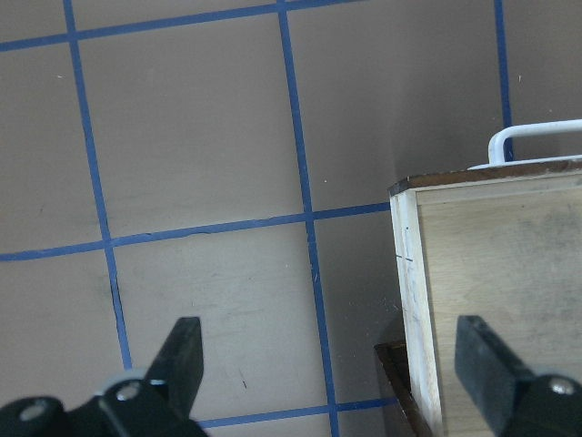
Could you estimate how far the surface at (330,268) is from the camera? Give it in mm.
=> ~502 mm.
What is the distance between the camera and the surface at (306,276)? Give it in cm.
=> ~50.3 cm.
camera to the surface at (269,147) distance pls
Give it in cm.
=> ~49.1 cm.
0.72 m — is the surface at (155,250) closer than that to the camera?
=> Yes.
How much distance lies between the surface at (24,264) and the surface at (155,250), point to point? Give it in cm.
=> ~15.7 cm.
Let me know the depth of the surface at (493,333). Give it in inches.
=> ~5.0 in.
